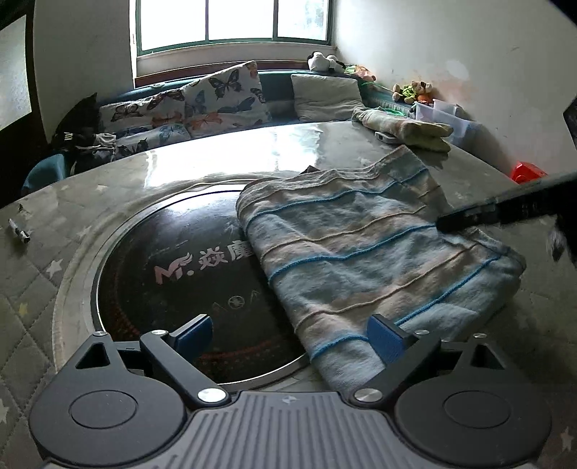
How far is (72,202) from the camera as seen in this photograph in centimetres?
28.7

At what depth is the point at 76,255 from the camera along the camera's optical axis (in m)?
0.211

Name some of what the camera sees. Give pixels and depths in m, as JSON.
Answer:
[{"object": "dark round inset", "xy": [172, 274], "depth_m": 0.207}]

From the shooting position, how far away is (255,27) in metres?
1.934

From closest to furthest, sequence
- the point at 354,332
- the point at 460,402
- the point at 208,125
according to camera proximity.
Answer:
1. the point at 460,402
2. the point at 354,332
3. the point at 208,125

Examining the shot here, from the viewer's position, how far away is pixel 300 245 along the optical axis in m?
0.195

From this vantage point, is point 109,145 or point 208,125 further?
point 208,125

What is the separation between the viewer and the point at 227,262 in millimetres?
220

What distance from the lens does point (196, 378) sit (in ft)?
0.223

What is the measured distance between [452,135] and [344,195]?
5.369 ft

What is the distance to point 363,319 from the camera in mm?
156

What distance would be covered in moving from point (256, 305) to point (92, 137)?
4.837ft

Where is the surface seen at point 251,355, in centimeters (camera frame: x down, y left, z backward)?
(6.3, 2.5, -15.8)

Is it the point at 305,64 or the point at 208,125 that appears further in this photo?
the point at 305,64

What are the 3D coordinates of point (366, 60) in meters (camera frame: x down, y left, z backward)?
(-1.835, -0.717, -1.990)

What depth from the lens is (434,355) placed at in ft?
0.265

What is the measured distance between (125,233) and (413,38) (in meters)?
2.376

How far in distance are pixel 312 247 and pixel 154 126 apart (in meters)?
1.638
